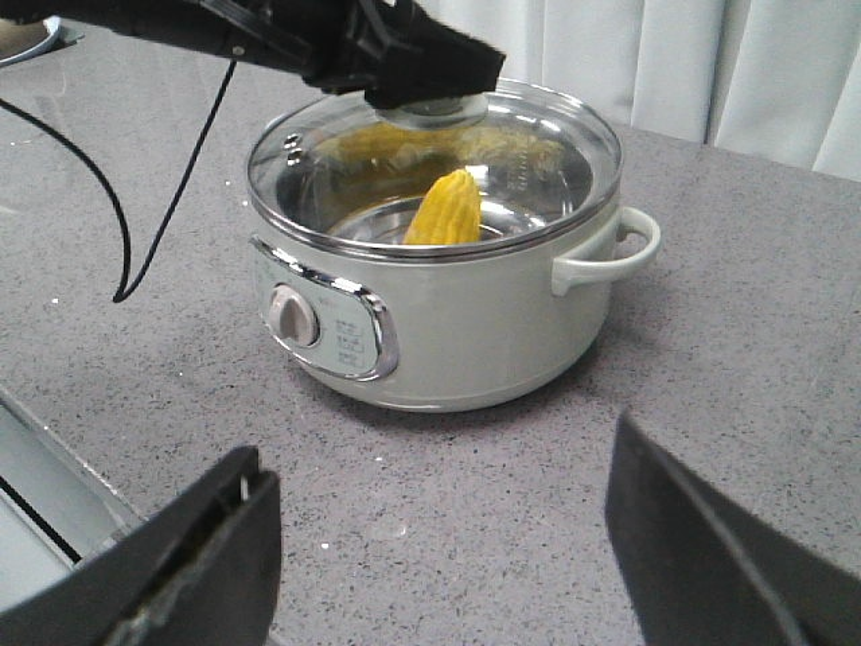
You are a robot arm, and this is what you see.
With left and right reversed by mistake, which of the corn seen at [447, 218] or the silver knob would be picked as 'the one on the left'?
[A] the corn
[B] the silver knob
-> [A]
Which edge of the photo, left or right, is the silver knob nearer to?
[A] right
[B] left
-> [B]
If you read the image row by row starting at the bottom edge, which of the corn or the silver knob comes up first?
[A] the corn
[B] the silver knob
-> [B]
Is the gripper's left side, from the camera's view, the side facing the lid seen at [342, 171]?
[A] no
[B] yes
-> [B]
